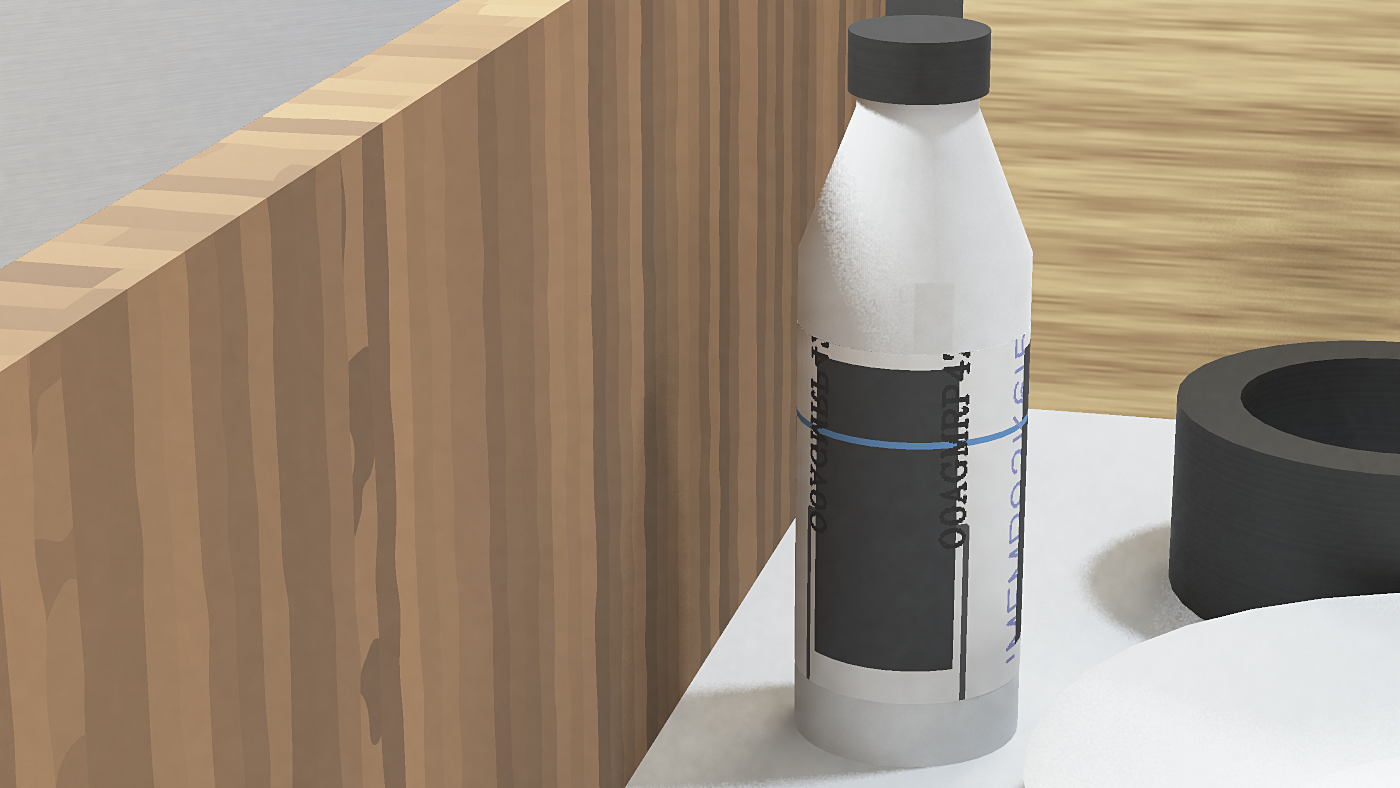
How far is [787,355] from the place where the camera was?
795 millimetres

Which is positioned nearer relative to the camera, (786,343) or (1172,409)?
(786,343)

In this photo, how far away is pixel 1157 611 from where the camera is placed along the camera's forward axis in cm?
75.7

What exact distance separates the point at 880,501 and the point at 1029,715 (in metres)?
0.076

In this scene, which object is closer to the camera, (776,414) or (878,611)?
(878,611)

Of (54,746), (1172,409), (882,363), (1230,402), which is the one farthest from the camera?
(1172,409)

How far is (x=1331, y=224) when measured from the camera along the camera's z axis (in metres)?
1.152

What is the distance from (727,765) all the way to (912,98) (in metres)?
0.152

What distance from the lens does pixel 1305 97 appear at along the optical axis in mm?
1140

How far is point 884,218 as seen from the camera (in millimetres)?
640

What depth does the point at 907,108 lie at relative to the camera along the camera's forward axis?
2.096ft

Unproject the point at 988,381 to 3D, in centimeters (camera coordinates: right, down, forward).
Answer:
(6.1, -0.3, 64.9)

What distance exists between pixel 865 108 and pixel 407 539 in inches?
7.13

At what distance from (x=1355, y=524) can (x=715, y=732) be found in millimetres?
157

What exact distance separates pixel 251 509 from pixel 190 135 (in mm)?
3027

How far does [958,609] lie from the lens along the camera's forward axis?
662 millimetres

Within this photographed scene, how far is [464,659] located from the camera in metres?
0.544

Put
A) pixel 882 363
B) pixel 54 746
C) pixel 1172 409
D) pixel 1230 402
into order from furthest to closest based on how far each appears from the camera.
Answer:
pixel 1172 409 → pixel 1230 402 → pixel 882 363 → pixel 54 746

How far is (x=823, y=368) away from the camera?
0.654 meters

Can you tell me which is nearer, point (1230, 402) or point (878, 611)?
point (878, 611)

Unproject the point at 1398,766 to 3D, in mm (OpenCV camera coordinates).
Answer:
(150, 80, 662)

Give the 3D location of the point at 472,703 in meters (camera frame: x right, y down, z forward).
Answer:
(-0.041, 0.055, 0.550)

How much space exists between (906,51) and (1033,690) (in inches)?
6.42
